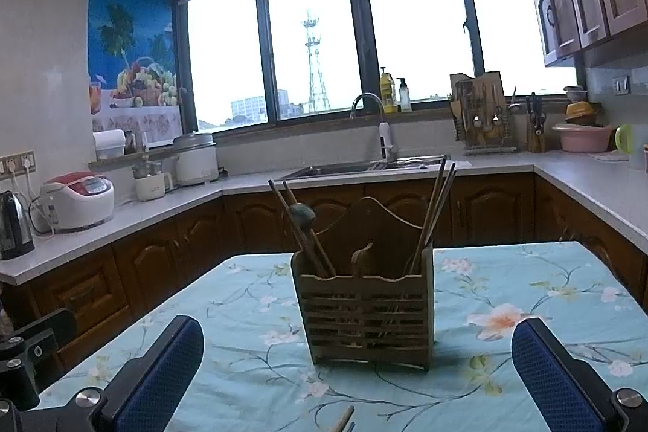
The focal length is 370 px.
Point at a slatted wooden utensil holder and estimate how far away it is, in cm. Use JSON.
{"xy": [375, 313], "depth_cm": 38.5}
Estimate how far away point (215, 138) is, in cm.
235.4
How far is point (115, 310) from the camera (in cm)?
105.8
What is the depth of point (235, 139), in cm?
232.5
